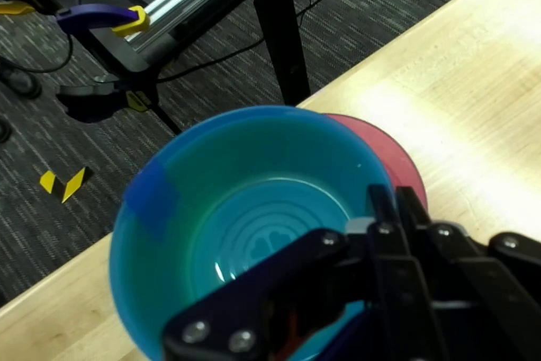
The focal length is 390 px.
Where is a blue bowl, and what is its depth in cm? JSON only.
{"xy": [261, 177], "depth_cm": 21.0}
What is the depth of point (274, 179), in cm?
21.1
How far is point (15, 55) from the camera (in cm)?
155.7
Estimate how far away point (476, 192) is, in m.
0.266
